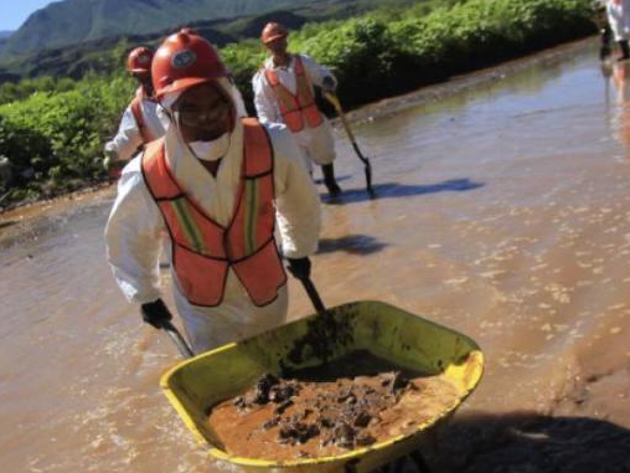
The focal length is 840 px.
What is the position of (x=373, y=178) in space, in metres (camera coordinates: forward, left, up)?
(10.56, -0.74, 0.72)

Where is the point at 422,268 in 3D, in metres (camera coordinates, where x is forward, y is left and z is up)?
(6.52, -0.83, -0.25)

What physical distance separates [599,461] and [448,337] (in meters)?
1.03

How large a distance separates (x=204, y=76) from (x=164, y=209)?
56 cm

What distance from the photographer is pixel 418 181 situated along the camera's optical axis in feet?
31.8

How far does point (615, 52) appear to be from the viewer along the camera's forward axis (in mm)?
19125

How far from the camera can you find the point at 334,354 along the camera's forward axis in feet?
10.8

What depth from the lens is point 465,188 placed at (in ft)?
28.9

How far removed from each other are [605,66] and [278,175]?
47.4ft

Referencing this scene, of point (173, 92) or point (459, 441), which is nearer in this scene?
point (173, 92)

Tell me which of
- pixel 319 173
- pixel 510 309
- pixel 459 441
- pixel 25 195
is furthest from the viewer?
pixel 25 195

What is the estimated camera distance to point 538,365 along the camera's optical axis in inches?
174

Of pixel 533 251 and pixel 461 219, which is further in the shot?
pixel 461 219

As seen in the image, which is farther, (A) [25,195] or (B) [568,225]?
(A) [25,195]

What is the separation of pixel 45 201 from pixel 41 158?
1.81 meters

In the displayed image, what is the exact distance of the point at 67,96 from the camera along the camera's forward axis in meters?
16.9

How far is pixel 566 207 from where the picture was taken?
7.20 metres

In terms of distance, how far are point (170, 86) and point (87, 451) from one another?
2.47m

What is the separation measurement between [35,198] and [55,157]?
1.39 metres

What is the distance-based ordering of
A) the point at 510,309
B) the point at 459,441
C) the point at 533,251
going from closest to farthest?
1. the point at 459,441
2. the point at 510,309
3. the point at 533,251

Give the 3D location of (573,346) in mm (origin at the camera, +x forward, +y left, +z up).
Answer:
(4514, -1395, -597)

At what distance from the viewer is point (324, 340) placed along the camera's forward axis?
3283 millimetres

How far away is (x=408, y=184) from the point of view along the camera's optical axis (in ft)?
31.7
